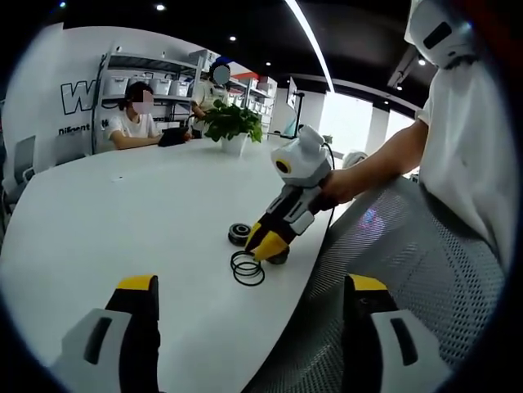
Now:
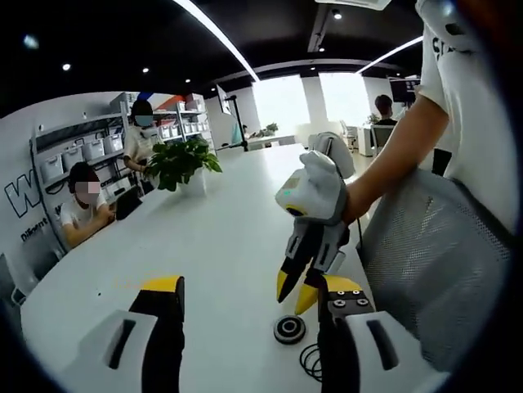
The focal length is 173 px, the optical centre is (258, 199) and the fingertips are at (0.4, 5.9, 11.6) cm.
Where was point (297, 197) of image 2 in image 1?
[286, 153]
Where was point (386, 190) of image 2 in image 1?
[369, 187]
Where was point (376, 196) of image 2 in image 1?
[359, 188]
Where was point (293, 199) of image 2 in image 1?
[283, 154]
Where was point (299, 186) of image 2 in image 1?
[291, 146]
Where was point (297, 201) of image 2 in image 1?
[285, 157]
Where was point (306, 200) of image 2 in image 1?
[292, 158]
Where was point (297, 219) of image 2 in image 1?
[286, 184]
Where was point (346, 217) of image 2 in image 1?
[325, 187]
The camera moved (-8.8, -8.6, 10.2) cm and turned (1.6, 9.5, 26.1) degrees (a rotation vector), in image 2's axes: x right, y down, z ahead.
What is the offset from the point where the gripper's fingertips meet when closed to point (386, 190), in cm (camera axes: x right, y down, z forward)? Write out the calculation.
Same point in image 1: (369, 187)
Lens distortion: too large to triangulate
Depth by eye ≈ 23.0 cm
Right of the camera ≈ 21.5 cm
Down from the camera ≈ -1.5 cm
Offset = (right, down, depth) - fingertips = (21.5, -1.5, 23.0) - (0.4, 5.9, 11.6) = (21.1, -7.4, 11.4) cm
Is that point where the fingertips would close? no
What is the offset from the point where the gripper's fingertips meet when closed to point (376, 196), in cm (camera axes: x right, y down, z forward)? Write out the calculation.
Same point in image 1: (359, 188)
Lens distortion: too large to triangulate
Depth by eye ≈ 22.9 cm
Right of the camera ≈ 18.9 cm
Down from the camera ≈ -0.5 cm
Offset = (right, down, depth) - fingertips = (18.9, -0.5, 22.9) - (0.4, 5.9, 11.6) = (18.5, -6.4, 11.3) cm
Is that point where the fingertips would close? no
